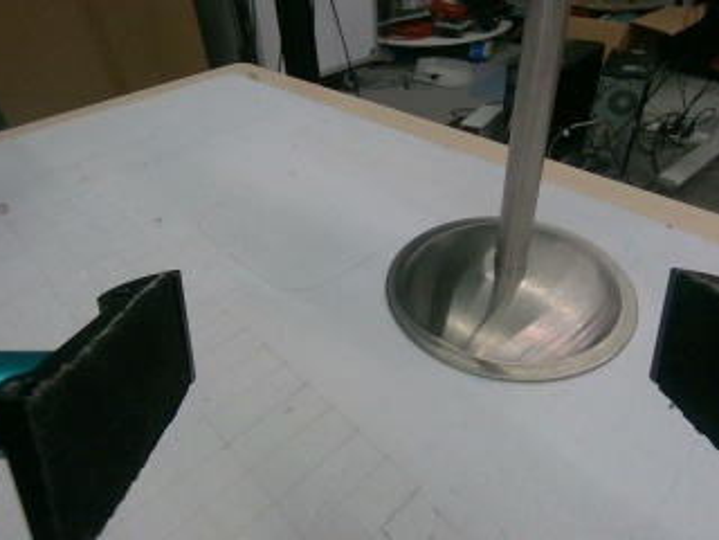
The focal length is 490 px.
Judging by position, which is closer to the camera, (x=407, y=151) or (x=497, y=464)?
(x=497, y=464)

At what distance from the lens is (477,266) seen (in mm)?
311

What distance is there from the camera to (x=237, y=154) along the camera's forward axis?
0.481 meters

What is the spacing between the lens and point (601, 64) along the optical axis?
1628 millimetres

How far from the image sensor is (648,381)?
0.239 metres

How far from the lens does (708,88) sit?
2.168 metres

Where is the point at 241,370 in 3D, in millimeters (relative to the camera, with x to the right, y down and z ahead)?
(-63, 54, 265)

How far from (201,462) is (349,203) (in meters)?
0.229

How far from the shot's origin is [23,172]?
48.4 cm

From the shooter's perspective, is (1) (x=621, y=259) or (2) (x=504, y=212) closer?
(2) (x=504, y=212)

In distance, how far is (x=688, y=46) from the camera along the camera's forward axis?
2245mm

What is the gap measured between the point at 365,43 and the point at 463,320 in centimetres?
257.0

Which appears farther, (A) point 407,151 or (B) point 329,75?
(B) point 329,75

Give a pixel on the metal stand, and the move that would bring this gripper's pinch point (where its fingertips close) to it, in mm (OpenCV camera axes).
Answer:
(513,280), offset (83, 0, 183)

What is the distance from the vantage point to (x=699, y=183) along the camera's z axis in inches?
61.34

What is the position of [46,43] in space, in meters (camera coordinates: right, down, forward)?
(-1.013, -0.731, 1.583)

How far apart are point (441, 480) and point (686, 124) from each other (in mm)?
2094

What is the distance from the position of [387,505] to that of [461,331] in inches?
4.07
